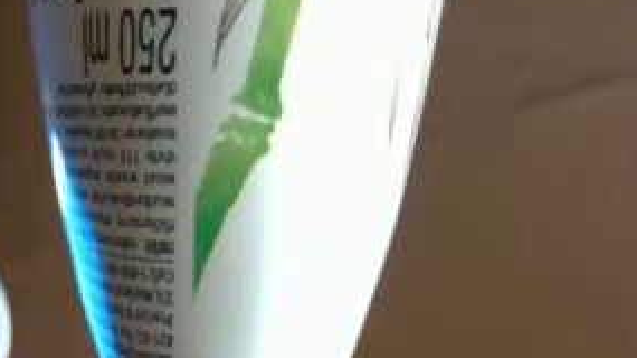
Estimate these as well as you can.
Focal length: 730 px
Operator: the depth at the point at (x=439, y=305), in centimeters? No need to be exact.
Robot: around 26 cm
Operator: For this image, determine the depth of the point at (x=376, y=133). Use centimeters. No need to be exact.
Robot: around 7 cm
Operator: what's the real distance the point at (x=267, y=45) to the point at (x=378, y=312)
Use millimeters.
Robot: around 208 mm
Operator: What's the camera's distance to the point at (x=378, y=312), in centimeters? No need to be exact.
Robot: around 26 cm
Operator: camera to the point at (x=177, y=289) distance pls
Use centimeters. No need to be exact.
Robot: around 6 cm
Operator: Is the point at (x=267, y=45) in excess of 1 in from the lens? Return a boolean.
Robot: true
